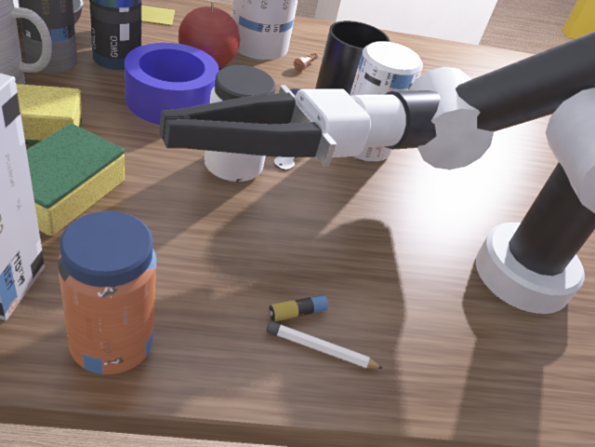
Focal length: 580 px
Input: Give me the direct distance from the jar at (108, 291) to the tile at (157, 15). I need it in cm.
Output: about 60.9 cm
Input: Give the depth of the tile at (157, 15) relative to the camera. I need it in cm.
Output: about 85.5 cm
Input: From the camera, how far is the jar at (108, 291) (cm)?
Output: about 36.4 cm
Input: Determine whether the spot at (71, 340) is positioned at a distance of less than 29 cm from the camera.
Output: no
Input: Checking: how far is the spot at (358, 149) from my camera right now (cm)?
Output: about 52.5 cm
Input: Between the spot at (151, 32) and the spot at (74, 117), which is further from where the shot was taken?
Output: the spot at (151, 32)
